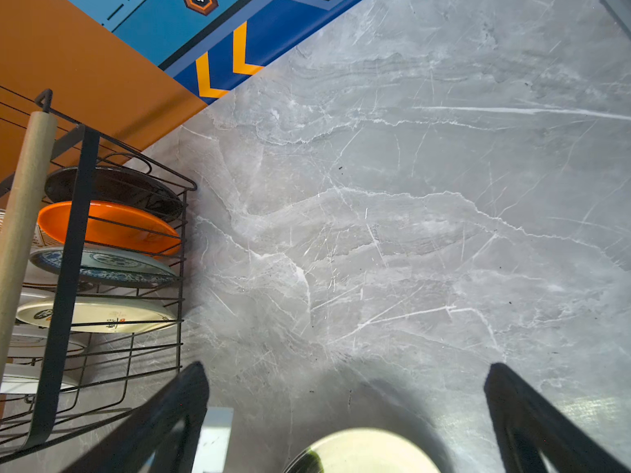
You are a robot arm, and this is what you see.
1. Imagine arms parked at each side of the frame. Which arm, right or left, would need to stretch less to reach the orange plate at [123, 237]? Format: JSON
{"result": "left"}
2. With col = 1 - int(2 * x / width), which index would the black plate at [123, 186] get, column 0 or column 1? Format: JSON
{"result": "column 1"}
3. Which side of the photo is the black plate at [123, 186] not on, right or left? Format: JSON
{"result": "right"}
